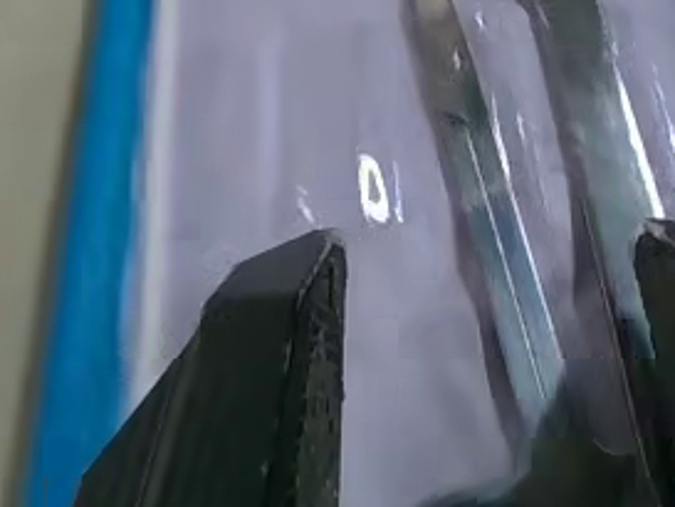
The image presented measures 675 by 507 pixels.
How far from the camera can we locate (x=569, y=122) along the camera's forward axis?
0.418 ft

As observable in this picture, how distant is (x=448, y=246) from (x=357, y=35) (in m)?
0.041

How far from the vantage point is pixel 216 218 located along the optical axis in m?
0.133

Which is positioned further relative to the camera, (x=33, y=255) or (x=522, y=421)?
(x=33, y=255)

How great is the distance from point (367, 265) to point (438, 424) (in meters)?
0.022

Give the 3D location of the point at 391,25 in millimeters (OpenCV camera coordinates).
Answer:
(8, -35, 147)

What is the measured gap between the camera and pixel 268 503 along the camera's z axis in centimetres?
6.3

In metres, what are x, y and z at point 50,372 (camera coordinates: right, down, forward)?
(-0.034, 0.014, 0.120)

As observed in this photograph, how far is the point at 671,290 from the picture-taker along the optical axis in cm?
9.2

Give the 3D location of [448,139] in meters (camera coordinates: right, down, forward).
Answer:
(0.015, -0.015, 0.129)

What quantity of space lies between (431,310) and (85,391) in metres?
0.042

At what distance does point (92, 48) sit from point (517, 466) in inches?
3.86

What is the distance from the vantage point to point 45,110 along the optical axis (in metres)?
0.161

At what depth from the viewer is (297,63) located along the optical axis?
146mm

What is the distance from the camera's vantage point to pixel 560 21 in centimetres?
13.5

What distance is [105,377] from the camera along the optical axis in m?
0.118

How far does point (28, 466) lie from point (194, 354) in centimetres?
6.2

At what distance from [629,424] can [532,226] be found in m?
0.027

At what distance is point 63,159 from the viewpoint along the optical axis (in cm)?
15.4
